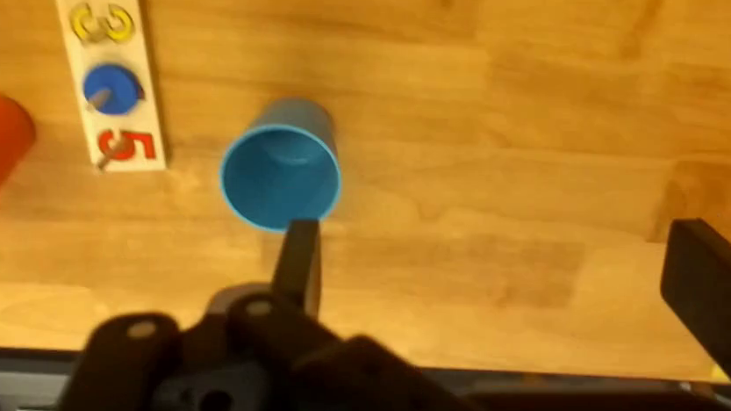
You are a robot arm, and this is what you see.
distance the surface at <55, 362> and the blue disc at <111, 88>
67.0 centimetres.
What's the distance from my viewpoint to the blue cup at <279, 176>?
46.2 centimetres.
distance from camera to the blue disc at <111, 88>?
44.5 centimetres.
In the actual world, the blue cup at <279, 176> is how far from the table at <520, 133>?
18.1 centimetres.
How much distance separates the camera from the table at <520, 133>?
47.5 centimetres.
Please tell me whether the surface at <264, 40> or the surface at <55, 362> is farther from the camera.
The surface at <55, 362>.
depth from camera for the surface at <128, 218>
52.0 centimetres.
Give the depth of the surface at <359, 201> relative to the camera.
50.7 centimetres.
